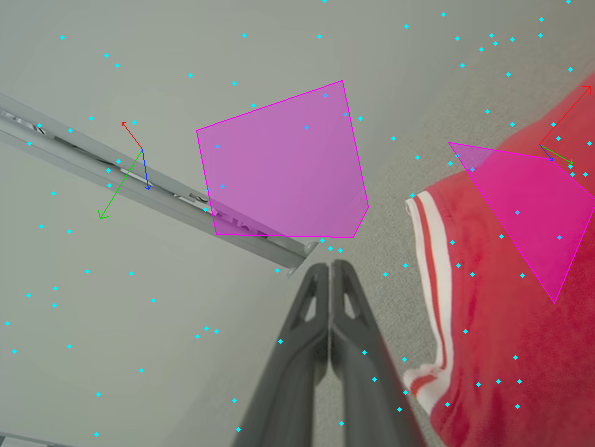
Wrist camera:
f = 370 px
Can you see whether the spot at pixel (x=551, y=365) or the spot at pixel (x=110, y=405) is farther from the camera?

The spot at pixel (x=110, y=405)

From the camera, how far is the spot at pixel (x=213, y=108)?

About 63.8 centimetres

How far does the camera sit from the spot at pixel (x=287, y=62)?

About 60.2 centimetres

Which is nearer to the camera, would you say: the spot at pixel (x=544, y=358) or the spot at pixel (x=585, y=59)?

The spot at pixel (x=544, y=358)

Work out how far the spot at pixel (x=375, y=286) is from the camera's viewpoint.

About 29.3 centimetres

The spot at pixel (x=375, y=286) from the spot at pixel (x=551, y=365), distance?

About 20.0 centimetres

